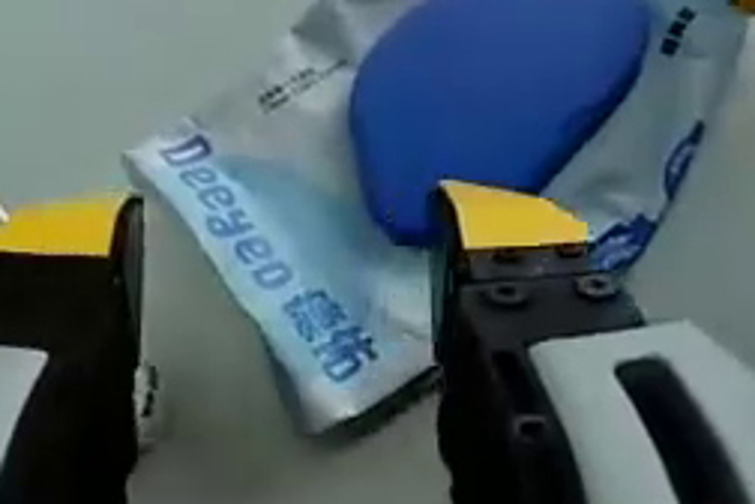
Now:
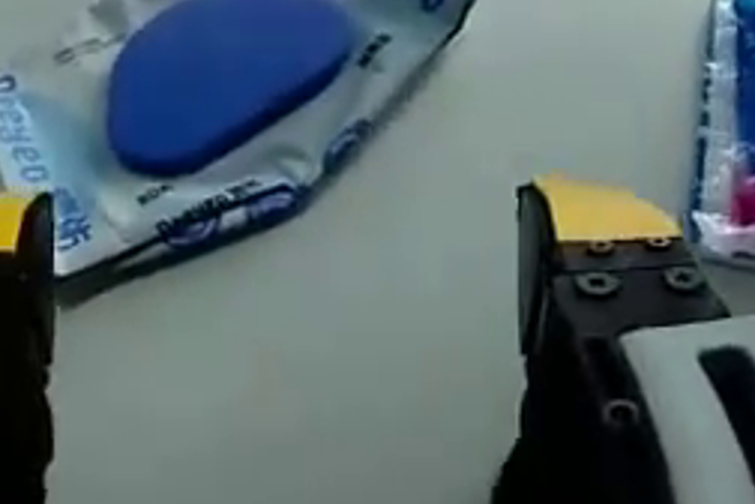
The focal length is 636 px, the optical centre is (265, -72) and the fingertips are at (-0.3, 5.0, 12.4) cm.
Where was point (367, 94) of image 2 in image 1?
[689, 89]
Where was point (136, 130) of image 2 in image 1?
[404, 188]
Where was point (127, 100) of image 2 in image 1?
[381, 147]
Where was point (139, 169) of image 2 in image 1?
[422, 243]
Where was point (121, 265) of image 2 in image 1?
[425, 382]
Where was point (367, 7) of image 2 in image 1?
out of view
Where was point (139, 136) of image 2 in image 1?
[410, 196]
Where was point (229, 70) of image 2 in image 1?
[508, 84]
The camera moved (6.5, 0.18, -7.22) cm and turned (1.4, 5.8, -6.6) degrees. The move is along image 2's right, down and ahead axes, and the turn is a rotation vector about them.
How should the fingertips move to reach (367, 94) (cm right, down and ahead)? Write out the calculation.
Same point in image 1: (689, 89)
Lens distortion: too large to triangulate
Depth by eye ≈ 23.9 cm
Right of the camera ≈ 3.9 cm
Down from the camera ≈ 6.4 cm
From the fingertips = (right, down, depth) - fingertips = (3.9, 6.4, 23.9) - (-0.3, 5.0, 12.4) = (4.2, 1.4, 11.5) cm
Between the fingers? no
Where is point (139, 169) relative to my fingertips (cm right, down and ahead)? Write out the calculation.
Same point in image 1: (422, 243)
Lens distortion: too large to triangulate
Depth by eye ≈ 22.8 cm
Right of the camera ≈ -4.8 cm
Down from the camera ≈ 9.2 cm
From the fingertips = (right, down, depth) - fingertips = (-4.8, 9.2, 22.8) - (-0.3, 5.0, 12.4) = (-4.5, 4.2, 10.4) cm
Between the fingers? no
